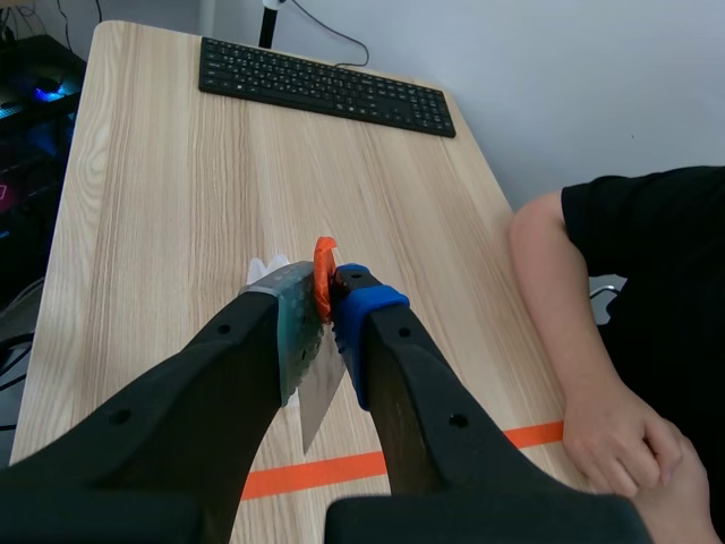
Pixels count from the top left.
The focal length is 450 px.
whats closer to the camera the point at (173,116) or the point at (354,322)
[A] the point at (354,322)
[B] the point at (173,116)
[A]
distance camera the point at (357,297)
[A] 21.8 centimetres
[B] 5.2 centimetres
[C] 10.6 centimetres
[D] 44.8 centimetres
[C]
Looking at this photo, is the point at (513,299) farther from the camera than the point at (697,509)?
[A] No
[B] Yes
[B]
